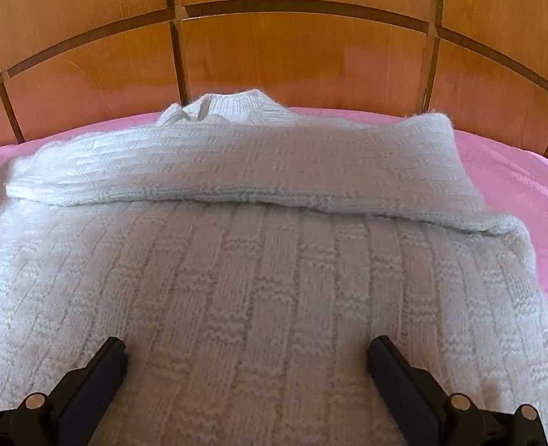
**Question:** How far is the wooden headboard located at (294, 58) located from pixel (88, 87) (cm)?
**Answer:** 33.4cm

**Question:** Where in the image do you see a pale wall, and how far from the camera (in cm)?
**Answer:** Not found

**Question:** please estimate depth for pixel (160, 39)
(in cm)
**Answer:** 34.1cm

